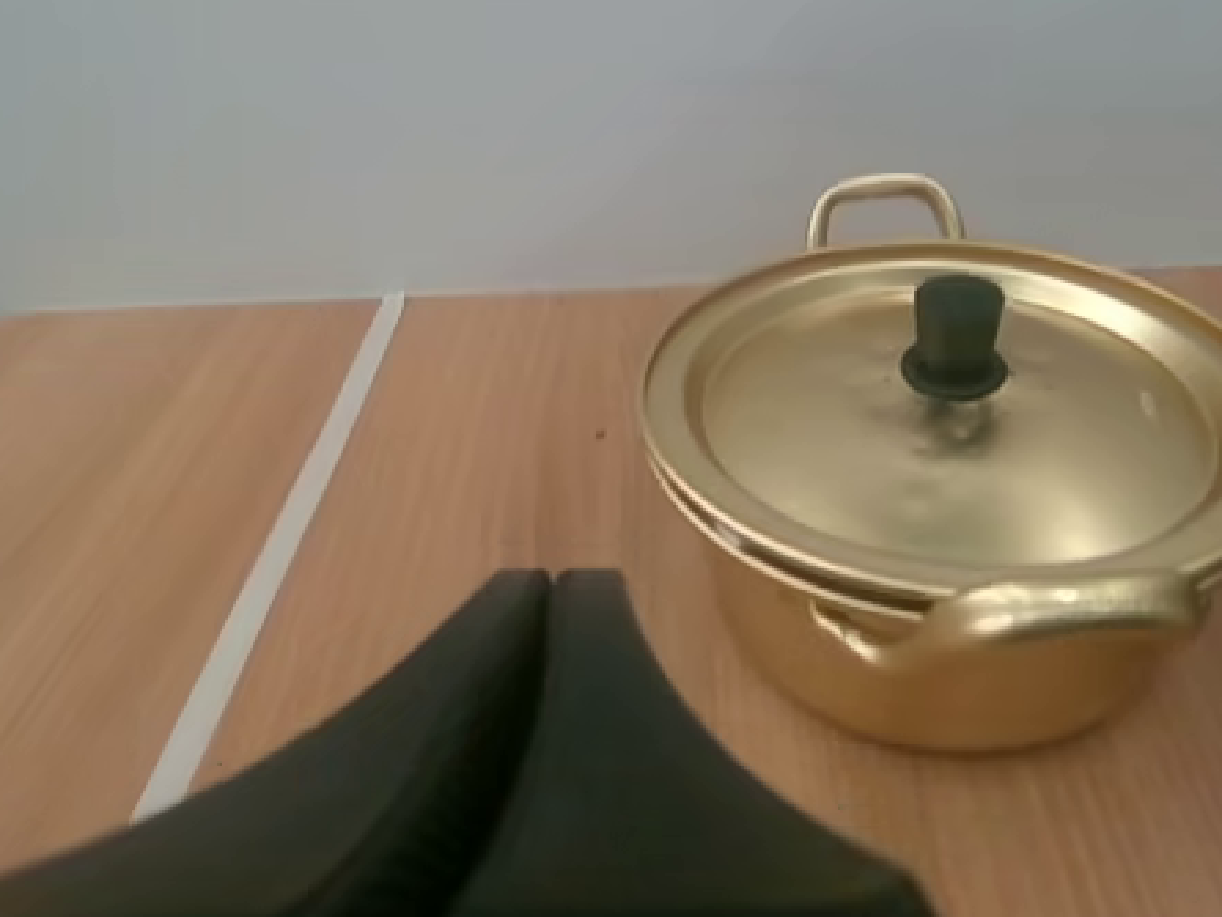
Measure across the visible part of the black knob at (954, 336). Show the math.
Physical span: about 3.2 cm
Endpoints: (954, 275), (954, 399)
Span in the image = 399 - 275 = 124 px
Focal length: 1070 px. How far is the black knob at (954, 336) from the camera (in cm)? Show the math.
Distance = focal length * physical span / span in the image = 1070 * 3.2 / 124 = 27.6 cm
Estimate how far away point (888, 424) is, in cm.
27.3
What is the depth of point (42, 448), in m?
0.42
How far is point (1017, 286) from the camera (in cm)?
33.9
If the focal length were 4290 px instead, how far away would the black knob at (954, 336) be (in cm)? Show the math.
Distance = focal length * physical span / span in the image = 4290 * 3.2 / 124 = 110.7 cm
